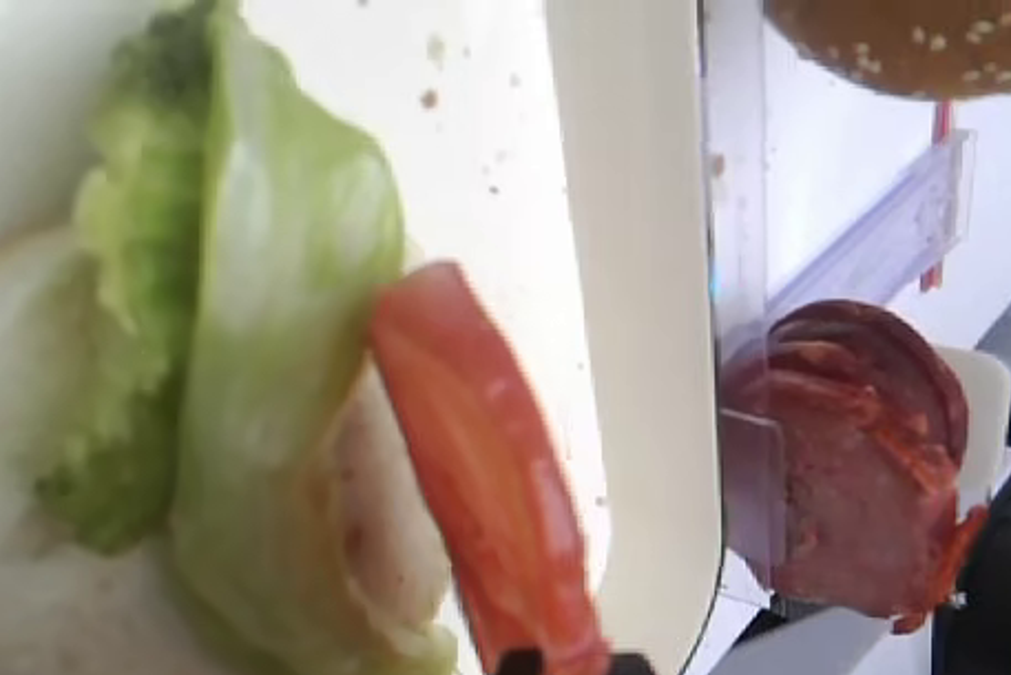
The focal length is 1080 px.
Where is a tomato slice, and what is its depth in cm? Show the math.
Position in the image: (490, 499)
Opposite edges: (440, 528), (570, 483)
Size in the image = √((570 − 440)² + (528 − 483)²) = 138 px
True size ≈ 1.5 cm
Depth = focal length × true size / size in the image = 1080 × 1.5 / 138 = 11.7 cm
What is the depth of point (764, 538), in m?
0.247
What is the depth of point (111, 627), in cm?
12.6
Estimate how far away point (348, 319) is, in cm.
12.5
